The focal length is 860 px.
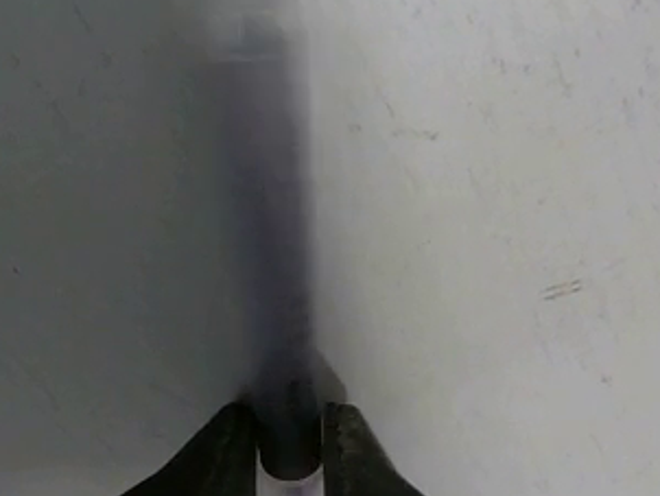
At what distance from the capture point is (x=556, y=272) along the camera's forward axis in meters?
0.14

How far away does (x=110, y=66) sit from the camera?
107 mm

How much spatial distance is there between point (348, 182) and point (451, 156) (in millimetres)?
15

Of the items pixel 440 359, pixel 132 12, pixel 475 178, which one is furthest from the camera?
pixel 440 359

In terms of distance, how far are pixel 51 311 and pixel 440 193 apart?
0.06 metres

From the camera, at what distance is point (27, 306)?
126 mm

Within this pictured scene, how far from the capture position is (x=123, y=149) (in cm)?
11.4

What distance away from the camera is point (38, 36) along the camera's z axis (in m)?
0.10

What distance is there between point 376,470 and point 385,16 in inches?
2.22

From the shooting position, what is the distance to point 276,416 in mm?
148

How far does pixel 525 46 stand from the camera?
115mm

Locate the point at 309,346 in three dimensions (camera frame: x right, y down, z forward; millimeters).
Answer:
(-3, 16, 139)

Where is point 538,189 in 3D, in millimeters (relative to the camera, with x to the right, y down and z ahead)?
(31, -8, 128)

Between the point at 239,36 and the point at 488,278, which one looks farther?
the point at 488,278

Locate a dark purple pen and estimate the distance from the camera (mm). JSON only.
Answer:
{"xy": [269, 206], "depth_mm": 123}

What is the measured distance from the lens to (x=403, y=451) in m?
0.16

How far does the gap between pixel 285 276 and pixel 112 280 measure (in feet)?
0.08

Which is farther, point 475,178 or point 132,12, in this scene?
point 475,178
